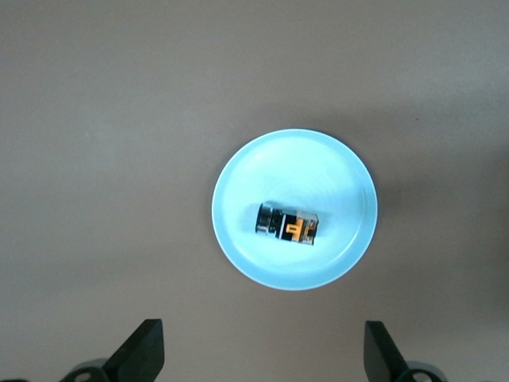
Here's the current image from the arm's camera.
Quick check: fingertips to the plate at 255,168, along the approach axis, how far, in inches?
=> 9.0 in
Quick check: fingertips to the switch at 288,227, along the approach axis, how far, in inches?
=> 8.1 in
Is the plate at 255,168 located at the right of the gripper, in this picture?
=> No
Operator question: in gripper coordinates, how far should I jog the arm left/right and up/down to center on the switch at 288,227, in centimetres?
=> Right 1.3 cm, up 2.6 cm
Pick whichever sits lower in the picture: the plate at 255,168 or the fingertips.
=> The fingertips
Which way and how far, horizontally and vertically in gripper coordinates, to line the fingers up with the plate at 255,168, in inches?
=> Left 0.9 in, up 3.5 in
